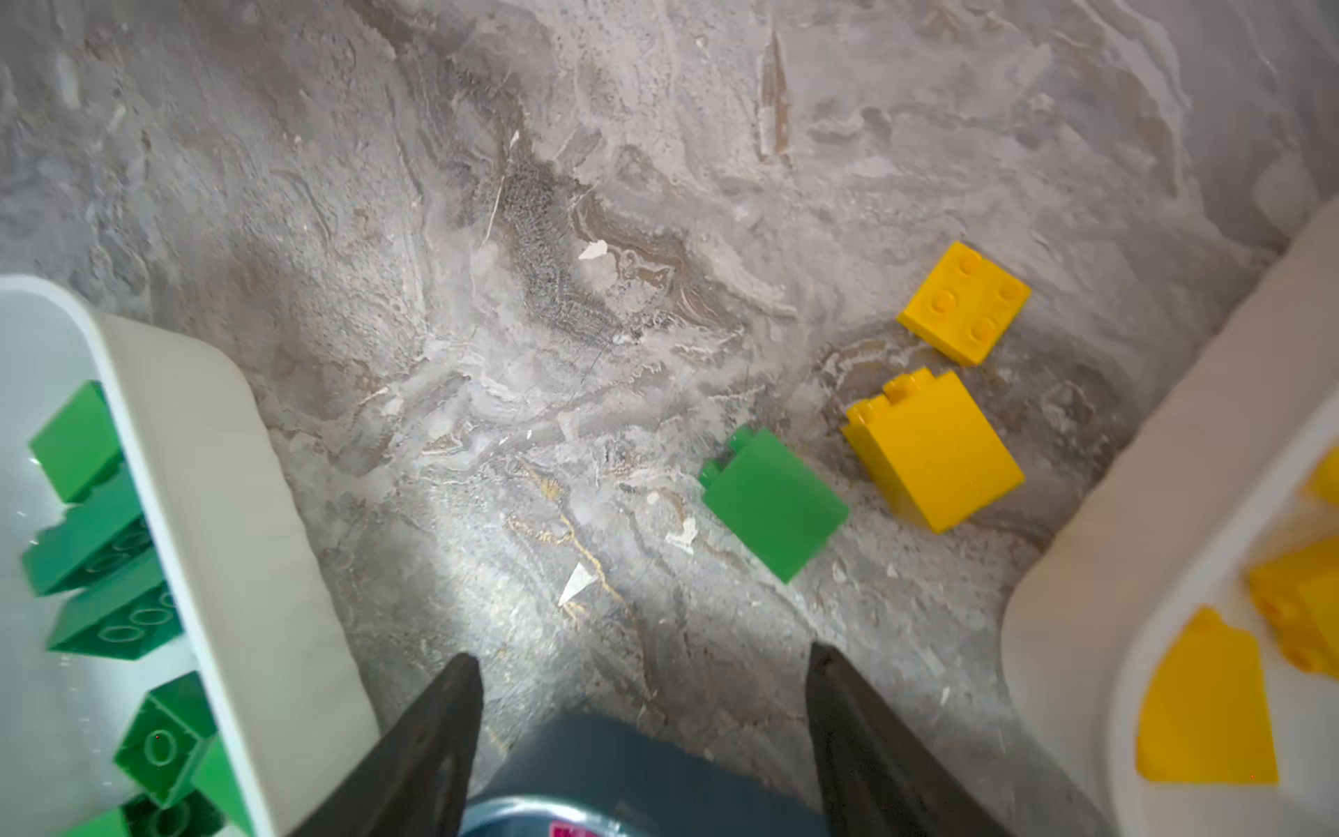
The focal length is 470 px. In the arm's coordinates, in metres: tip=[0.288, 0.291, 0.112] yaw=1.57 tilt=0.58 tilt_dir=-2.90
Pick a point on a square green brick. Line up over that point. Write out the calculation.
Square green brick: at (783, 513)
Spot straight below the gripper: (670, 565)
Offset right in the image ≈ 0.041 m
Offset up in the image ≈ 0.023 m
Image right, in the arm's axes = (cos(yaw), sin(yaw)) = (cos(1.57), sin(1.57)) = (0.001, 1.000)
Image up, in the arm's axes = (-sin(yaw), cos(yaw)) = (-1.000, 0.001)
Move = offset right · image right + offset up · image up = 0.041 · (0.001, 1.000) + 0.023 · (-1.000, 0.001) = (-0.023, 0.041) m
New position = tip + move = (0.288, 0.291) + (-0.023, 0.041) = (0.265, 0.332) m
Length of the move = √((-0.023)² + 0.041²) = 0.047 m
Lined up before moving (within 0.02 m)? 0.047 ≥ 0.02, so no
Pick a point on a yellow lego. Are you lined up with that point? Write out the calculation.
Yellow lego: at (964, 306)
Spot straight below the gripper: (670, 565)
Offset right in the image ≈ 0.110 m
Offset up in the image ≈ 0.091 m
Image right, in the arm's axes = (cos(yaw), sin(yaw)) = (cos(1.57), sin(1.57)) = (0.001, 1.000)
Image up, in the arm's axes = (-sin(yaw), cos(yaw)) = (-1.000, 0.001)
Move = offset right · image right + offset up · image up = 0.110 · (0.001, 1.000) + 0.091 · (-1.000, 0.001) = (-0.091, 0.110) m
New position = tip + move = (0.288, 0.291) + (-0.091, 0.110) = (0.197, 0.401) m
Length of the move = √((-0.091)² + 0.110²) = 0.143 m
Lined up (within 0.02 m)? 0.143 ≥ 0.02, so no
